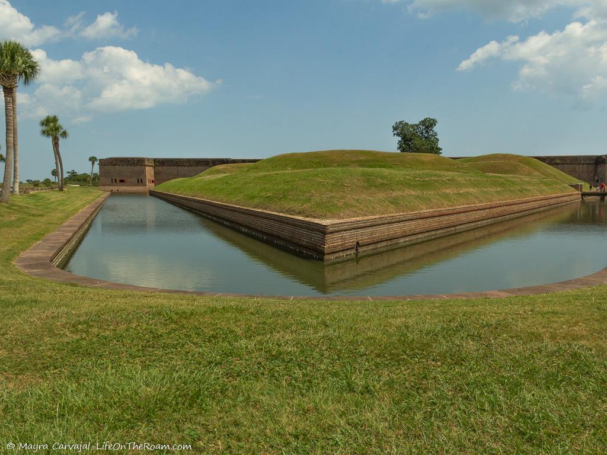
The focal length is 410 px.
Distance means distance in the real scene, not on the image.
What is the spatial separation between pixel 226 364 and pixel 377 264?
34.3 feet

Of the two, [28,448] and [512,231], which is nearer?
[28,448]

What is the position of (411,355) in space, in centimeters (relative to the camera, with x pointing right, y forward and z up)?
(120, 457, -143)

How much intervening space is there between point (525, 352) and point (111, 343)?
4756mm

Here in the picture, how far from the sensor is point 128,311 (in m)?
5.84

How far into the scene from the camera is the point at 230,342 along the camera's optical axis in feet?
16.0

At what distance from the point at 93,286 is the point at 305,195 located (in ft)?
45.2

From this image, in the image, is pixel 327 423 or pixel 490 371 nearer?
pixel 327 423

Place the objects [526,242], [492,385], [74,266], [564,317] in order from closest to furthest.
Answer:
[492,385], [564,317], [74,266], [526,242]

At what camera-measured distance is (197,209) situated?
35.0 metres

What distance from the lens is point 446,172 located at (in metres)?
35.6

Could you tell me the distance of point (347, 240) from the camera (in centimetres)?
1543

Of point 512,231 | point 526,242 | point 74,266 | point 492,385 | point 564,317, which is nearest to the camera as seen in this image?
point 492,385

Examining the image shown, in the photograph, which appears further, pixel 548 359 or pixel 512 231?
pixel 512 231

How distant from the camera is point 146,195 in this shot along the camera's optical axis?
71188 mm

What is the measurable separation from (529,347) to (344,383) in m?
2.30

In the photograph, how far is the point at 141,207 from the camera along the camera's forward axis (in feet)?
132

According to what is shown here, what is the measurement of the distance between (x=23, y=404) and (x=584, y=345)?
5796mm

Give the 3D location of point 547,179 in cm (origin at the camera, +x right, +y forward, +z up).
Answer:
(3231, 5419, 640)

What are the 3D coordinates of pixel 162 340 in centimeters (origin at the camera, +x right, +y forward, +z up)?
(-169, 491, -135)

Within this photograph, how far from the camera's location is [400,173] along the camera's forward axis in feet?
97.1

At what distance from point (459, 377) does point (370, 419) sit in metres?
1.21

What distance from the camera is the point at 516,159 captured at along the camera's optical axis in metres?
69.2
